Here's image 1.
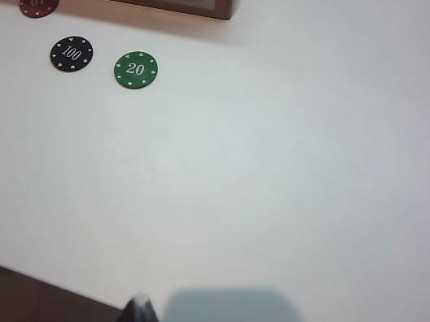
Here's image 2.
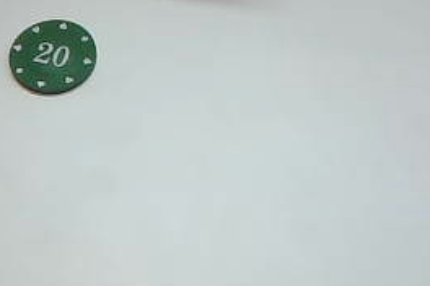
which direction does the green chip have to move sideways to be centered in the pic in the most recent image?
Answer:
right
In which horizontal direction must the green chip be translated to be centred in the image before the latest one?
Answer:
right
